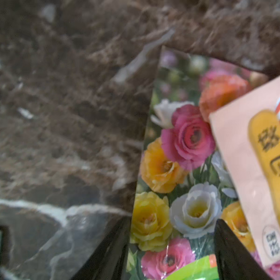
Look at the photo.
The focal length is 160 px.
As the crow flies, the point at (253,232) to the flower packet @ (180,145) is 72 mm.
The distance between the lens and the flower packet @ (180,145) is 89 mm.
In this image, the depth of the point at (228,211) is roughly 91 mm.
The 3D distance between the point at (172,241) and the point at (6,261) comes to 97 mm.
